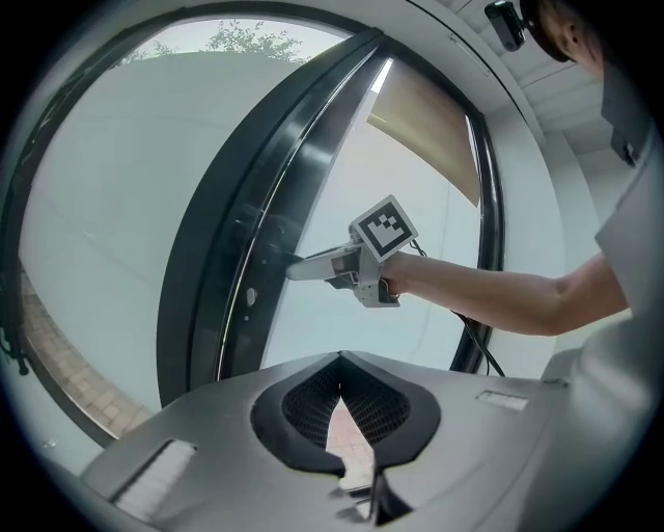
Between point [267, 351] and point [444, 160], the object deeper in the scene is point [444, 160].
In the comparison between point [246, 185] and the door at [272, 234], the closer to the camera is point [246, 185].
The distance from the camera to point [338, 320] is 13 inches.
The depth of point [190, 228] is 7 inches.
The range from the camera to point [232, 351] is 10 inches.
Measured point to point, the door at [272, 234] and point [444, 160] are 26 inches apart.
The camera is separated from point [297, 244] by 12 inches.
